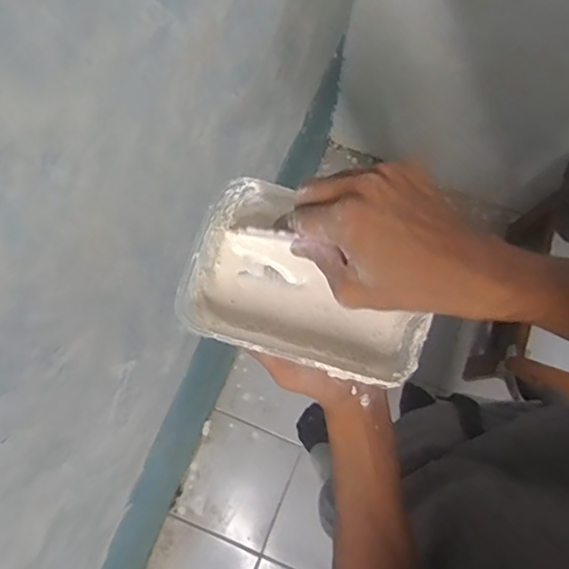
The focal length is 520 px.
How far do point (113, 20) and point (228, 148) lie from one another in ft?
1.11

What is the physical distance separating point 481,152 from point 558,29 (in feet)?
1.67

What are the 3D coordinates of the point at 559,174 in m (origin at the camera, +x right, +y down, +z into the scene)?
(0.784, -0.314, 1.480)

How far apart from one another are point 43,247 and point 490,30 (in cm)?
115.6

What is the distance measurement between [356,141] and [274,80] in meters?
1.00

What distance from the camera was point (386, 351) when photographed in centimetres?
40.0

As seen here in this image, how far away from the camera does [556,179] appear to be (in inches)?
59.12

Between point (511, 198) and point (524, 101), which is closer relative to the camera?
point (524, 101)

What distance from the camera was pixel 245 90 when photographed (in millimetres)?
627

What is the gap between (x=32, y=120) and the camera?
269mm

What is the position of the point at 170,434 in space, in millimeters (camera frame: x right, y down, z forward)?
(-328, 431, 1506)

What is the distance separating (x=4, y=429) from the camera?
1.255 ft

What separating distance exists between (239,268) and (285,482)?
4.041ft

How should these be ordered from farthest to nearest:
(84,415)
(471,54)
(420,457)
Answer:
(471,54) > (420,457) > (84,415)

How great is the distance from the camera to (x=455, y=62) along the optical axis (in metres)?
1.28

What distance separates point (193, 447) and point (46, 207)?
1.33 meters

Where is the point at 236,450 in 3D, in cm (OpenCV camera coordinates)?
(-13.9, 48.6, 152.3)

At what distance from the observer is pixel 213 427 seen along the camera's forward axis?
1.53m

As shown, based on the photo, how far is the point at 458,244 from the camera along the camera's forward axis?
0.29 m

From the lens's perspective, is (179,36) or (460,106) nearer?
(179,36)

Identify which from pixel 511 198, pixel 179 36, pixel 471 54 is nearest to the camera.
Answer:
pixel 179 36

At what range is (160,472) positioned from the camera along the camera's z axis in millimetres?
1482

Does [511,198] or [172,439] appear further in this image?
[511,198]
